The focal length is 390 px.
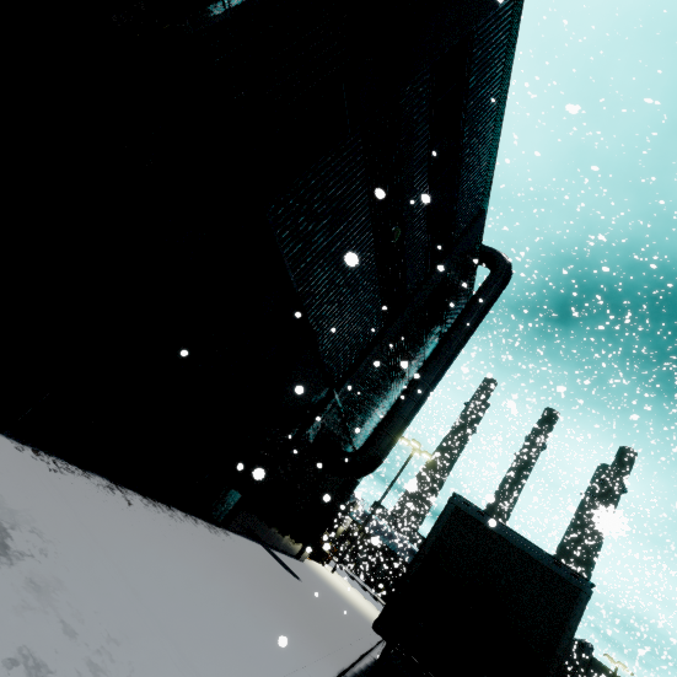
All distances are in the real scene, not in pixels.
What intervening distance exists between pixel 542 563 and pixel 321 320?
22.6ft

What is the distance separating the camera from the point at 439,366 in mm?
15549

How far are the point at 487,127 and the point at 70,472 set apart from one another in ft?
47.7

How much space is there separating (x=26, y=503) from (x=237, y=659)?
2.81 metres

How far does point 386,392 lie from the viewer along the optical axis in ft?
56.1

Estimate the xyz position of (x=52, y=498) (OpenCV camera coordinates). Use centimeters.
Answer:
(-321, 181, 441)

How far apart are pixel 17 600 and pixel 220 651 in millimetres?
2410

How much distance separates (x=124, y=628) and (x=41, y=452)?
326 centimetres

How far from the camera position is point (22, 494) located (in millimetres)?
3966

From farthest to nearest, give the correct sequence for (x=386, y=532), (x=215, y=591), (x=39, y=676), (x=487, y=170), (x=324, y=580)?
(x=386, y=532)
(x=324, y=580)
(x=487, y=170)
(x=215, y=591)
(x=39, y=676)

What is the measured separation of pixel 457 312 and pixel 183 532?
16.9 metres

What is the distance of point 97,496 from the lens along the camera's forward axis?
553 cm

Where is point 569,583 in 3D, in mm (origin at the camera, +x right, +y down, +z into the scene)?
(3976, 4198, 6607)

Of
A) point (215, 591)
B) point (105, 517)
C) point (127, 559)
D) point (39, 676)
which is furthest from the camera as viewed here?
point (215, 591)

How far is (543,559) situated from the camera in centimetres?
686

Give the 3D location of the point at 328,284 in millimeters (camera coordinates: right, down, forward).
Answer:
(-217, -1323, 9756)

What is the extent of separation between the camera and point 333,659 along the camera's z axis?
7.13 meters

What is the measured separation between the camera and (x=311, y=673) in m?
5.58

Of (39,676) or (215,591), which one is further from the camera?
(215,591)

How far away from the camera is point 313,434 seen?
41.0ft

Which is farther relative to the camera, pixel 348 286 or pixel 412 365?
pixel 412 365

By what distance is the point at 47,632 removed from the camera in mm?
2588

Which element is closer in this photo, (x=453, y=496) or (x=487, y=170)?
(x=453, y=496)
